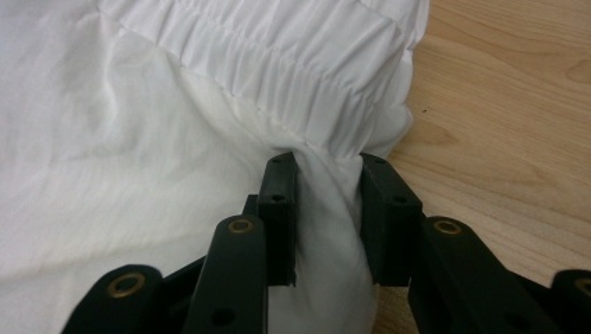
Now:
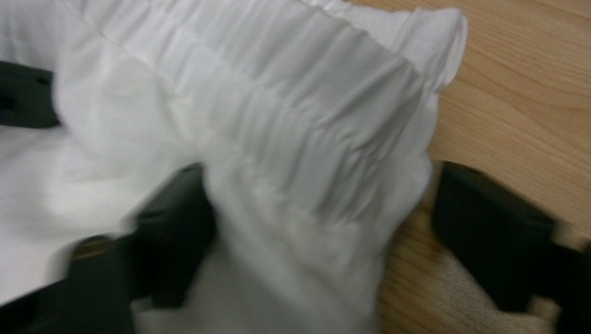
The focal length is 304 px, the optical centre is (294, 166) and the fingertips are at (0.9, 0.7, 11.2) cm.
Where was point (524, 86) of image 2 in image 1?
[501, 39]
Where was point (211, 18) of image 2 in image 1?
out of view
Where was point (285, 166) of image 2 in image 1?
[301, 113]
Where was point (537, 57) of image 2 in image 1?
[509, 15]
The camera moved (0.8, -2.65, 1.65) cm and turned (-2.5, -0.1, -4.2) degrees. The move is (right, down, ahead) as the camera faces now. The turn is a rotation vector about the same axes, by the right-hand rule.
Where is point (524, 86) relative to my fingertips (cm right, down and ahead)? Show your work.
In image 1: (501, 39)
Lens distortion: small
Corrected for the turn = (501, 39) rotated by (2.5, 0.1, 4.2) degrees = (515, 39)
Parallax in y = 39 − 86 = -47 px
Pixels from centre = 39 − 166 = -127 px
Depth = (focal length × move down − pixels from centre × move ahead) ÷ parallax = (304 × (-2.65) − (-127) × 1.65) ÷ (-47) = (-805.6 − (-209.55)) ÷ (-47) = -596.05 ÷ (-47) = 12.7 cm
Right of the camera = (x − centre x) × depth ÷ focal length = (524 − 294) × 12.7 ÷ 304 = 9.6 cm
Down from the camera = (y − centre y) × depth ÷ focal length = (86 − 166) × 12.7 ÷ 304 = -3.3 cm
From the fingertips = (right, down, depth) − fingertips = (9.6, -3.3, 12.7) − (0.9, 0.7, 11.2) = (8.7, -4.0, 1.5) cm
Between the fingers? no
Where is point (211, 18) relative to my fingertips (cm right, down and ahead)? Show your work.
In image 1: out of view, so can't triangulate
Depth by eye ≈ 11.0 cm
Right of the camera = (x − centre x) × depth ÷ focal length = (211 − 294) × 11.0 ÷ 304 = -3.0 cm
Down from the camera = (y − centre y) × depth ÷ focal length = (18 − 166) × 11.0 ÷ 304 = -5.4 cm
From the fingertips = (right, down, depth) − fingertips = (-3.0, -5.4, 11.0) − (0.9, 0.7, 11.2) = (-3.9, -6.1, -0.2) cm
Between the fingers? no
